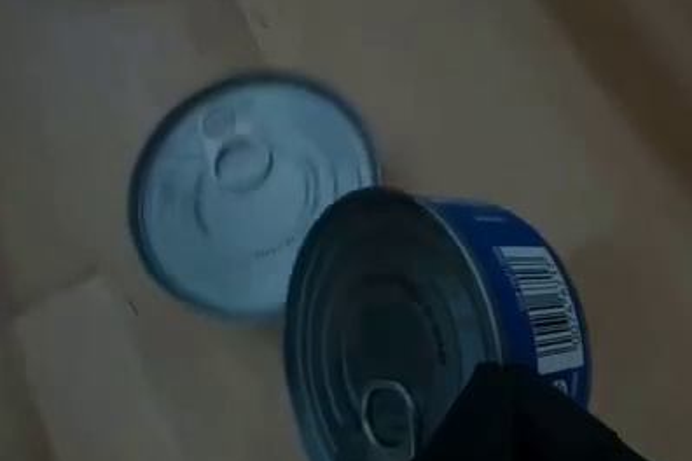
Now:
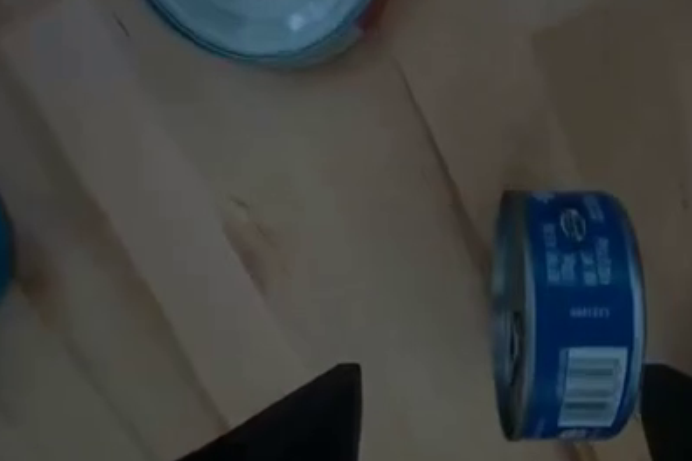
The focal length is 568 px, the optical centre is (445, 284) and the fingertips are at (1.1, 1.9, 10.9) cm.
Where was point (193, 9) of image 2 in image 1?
[194, 275]
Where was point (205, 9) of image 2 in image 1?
[205, 274]
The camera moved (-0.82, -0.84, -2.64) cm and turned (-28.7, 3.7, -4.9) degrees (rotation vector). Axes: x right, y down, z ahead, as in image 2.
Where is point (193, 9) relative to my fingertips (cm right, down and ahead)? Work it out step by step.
Match in image 1: (194, 275)
Lens distortion: small
Corrected for the turn = (194, 275) rotated by (28.7, -3.7, 4.9) degrees = (118, -75)
Disparity in y = -75 − 9 = -84 px
Pixels from centre = -75 − 284 = -359 px
Depth = (focal length × move down − pixels from centre × move ahead) / disparity = (568 × (-0.84) − (-359) × (-2.64)) / (-84) = (-477.12 − 947.76) / (-84) = -1424.88 / (-84) = 17.0 cm
Right of the camera ≈ -7.6 cm
Down from the camera ≈ -8.3 cm
From the fingertips = (right, down, depth) − fingertips = (-7.6, -8.3, 17.0) − (1.1, 1.9, 10.9) = (-8.7, -10.2, 6.1) cm
Is that point where the fingertips would close? no
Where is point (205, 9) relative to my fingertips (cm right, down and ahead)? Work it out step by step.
Match in image 1: (205, 274)
Lens distortion: small
Corrected for the turn = (205, 274) rotated by (28.7, -3.7, 4.9) degrees = (131, -75)
Disparity in y = -75 − 9 = -84 px
Pixels from centre = -75 − 284 = -359 px
Depth = (focal length × move down − pixels from centre × move ahead) / disparity = (568 × (-0.84) − (-359) × (-2.64)) / (-84) = (-477.12 − 947.76) / (-84) = -1424.88 / (-84) = 17.0 cm
Right of the camera = (x − centre x) × depth / focal length = (205 − 445) × 17.0 / 568 = -7.2 cm
Down from the camera = (y − centre y) × depth / focal length = (9 − 284) × 17.0 / 568 = -8.2 cm
From the fingertips = (right, down, depth) − fingertips = (-7.2, -8.2, 17.0) − (1.1, 1.9, 10.9) = (-8.3, -10.1, 6.1) cm
Is that point where the fingertips would close? no
